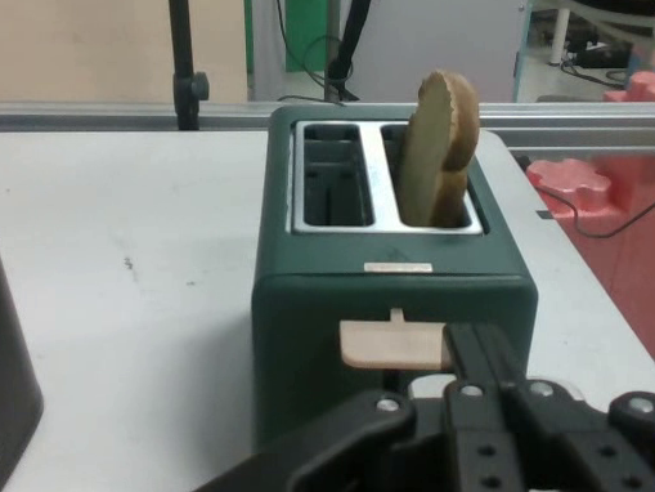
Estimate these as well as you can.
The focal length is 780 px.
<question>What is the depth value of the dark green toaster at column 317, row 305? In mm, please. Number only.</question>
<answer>339</answer>
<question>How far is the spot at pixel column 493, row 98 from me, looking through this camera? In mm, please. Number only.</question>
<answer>1308</answer>
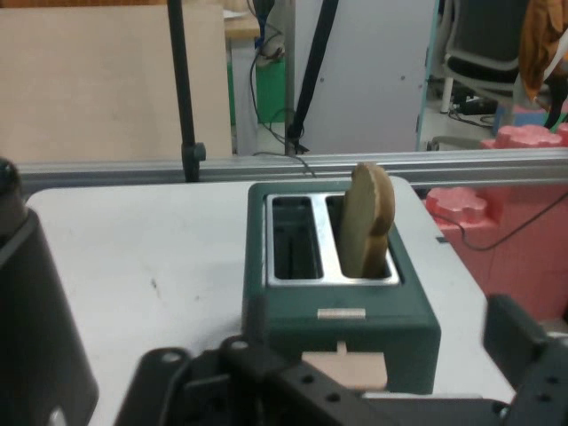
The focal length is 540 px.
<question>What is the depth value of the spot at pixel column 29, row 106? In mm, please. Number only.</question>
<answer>1069</answer>
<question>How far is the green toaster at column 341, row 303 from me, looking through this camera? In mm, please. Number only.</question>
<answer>352</answer>
